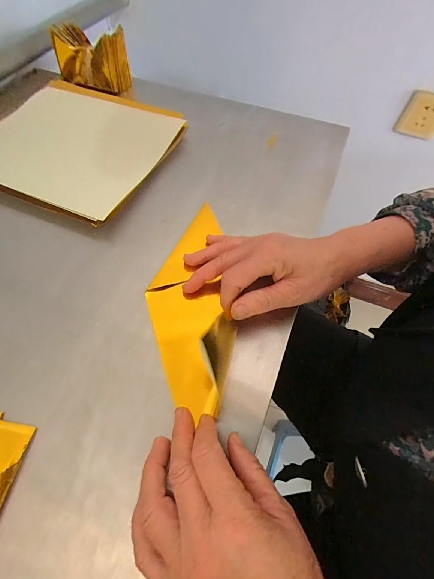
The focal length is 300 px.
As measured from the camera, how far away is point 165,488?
20.2 cm

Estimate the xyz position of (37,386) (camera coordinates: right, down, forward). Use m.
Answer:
(-0.159, 0.085, 0.262)

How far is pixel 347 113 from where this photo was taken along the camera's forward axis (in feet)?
2.324

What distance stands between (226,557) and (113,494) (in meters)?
0.101

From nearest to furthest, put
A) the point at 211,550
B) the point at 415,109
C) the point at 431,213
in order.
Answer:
the point at 211,550 → the point at 431,213 → the point at 415,109

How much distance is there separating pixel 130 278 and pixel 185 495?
0.679 ft

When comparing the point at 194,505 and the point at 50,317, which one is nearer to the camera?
the point at 194,505

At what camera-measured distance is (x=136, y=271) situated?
0.324m

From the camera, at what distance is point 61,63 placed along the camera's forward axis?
0.482 meters

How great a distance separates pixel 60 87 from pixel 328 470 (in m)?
0.645

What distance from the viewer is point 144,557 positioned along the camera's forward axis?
0.186m

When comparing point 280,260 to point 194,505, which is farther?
point 280,260

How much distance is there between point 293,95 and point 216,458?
2.721ft

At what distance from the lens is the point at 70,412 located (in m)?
0.255

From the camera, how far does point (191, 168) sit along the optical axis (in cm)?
42.2

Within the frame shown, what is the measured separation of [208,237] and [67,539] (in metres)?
0.285

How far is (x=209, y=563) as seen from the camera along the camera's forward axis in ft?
0.553

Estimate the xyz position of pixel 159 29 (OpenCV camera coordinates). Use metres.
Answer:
(-0.132, -0.601, 0.688)

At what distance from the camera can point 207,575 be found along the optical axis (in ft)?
0.548

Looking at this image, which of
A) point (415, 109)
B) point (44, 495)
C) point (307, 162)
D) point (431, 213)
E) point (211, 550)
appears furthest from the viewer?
point (415, 109)

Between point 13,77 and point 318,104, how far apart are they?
0.643 meters

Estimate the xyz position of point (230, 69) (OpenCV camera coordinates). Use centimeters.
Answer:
(3.4, -54.0, 72.9)
